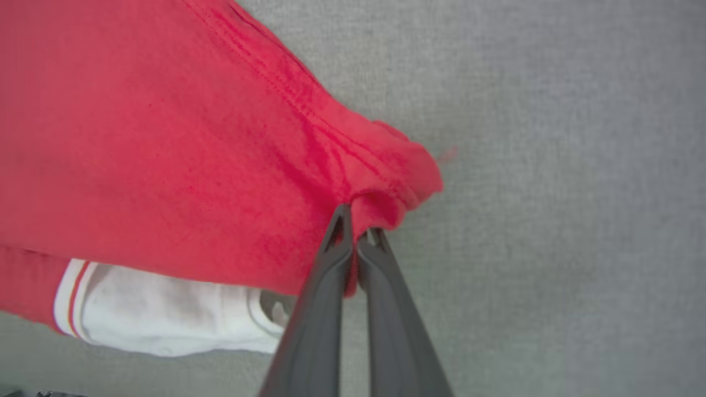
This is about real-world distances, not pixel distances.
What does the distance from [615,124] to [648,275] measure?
2.99 inches

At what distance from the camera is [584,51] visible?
130 mm

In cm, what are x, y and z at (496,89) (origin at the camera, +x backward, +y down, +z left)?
(-13.3, -5.3, -7.2)

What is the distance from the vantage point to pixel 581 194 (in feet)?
0.423

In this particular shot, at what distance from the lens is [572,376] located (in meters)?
0.131

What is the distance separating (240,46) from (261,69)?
0.016m

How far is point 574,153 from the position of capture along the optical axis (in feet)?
0.426

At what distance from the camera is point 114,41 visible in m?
0.121

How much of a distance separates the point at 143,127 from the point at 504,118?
0.174m

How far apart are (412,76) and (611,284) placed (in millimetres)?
143

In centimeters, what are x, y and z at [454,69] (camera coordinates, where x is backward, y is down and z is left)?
(-13.5, -6.4, -5.2)

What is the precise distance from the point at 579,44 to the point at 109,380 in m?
0.330

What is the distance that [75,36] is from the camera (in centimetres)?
12.1

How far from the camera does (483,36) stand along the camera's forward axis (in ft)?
0.433

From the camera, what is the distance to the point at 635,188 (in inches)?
4.92

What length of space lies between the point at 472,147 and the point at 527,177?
3.0 centimetres

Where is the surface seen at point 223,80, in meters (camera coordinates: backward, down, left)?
(-0.125, -0.054, 0.060)

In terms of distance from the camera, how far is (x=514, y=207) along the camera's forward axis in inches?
5.25
